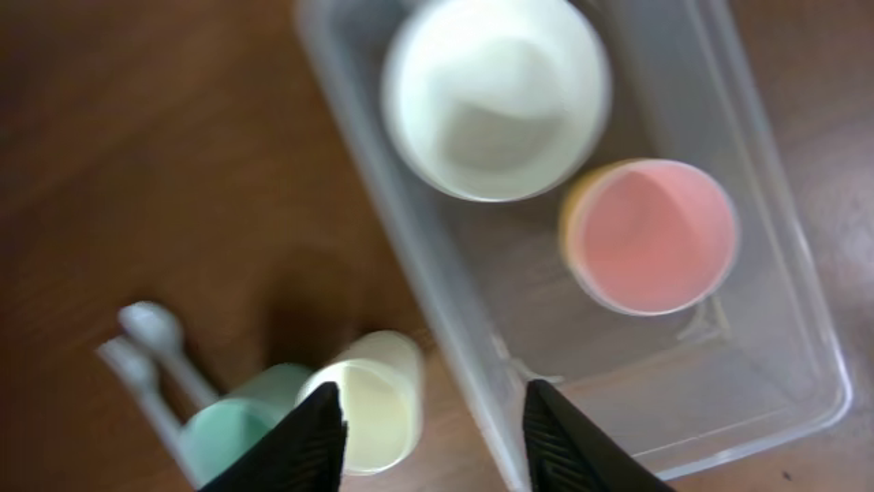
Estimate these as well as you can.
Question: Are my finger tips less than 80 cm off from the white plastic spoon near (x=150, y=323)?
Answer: yep

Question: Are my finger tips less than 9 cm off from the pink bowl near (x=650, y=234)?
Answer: nope

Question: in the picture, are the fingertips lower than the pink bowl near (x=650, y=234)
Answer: yep

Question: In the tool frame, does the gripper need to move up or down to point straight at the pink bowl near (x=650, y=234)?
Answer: down

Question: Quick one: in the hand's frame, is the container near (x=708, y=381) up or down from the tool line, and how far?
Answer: down: 16.5 cm

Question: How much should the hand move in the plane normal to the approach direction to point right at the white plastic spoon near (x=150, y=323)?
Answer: left: 24.9 cm, down: 15.3 cm

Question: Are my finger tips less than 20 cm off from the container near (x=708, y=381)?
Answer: nope

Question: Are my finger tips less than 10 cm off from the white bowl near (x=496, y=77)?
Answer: nope

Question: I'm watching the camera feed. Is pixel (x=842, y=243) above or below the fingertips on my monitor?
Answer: above

